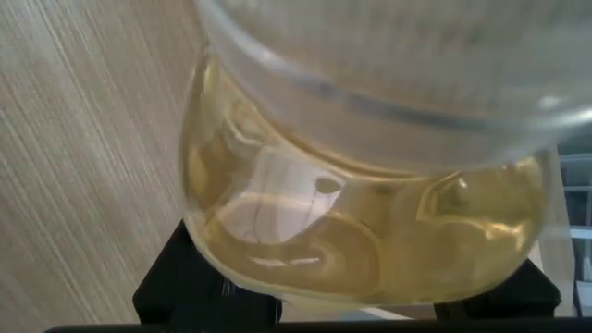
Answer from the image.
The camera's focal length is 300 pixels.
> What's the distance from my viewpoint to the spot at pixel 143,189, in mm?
283mm
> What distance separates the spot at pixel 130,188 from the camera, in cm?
27.7cm
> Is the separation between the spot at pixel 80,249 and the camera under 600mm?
yes
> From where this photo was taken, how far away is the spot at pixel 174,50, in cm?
32.1cm
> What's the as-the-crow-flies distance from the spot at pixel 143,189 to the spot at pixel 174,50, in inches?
5.9in
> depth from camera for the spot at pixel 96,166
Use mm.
261mm
